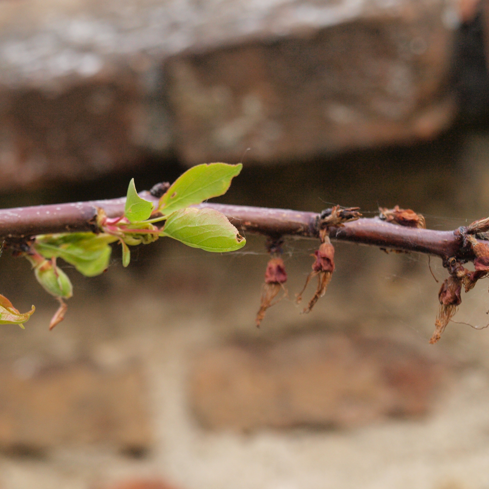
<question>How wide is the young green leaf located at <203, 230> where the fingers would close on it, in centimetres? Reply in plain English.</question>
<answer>The young green leaf located at <203, 230> is roughly 1.2 centimetres across.</answer>
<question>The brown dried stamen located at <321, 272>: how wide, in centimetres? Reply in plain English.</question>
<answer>A gripper closing on the brown dried stamen located at <321, 272> needs an opening of about 0.7 centimetres.</answer>
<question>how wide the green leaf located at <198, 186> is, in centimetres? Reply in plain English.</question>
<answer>The green leaf located at <198, 186> has a width of 1.1 centimetres.</answer>
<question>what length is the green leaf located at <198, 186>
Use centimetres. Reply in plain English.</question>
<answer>The object referred to as the green leaf located at <198, 186> is roughly 3.0 centimetres long.</answer>
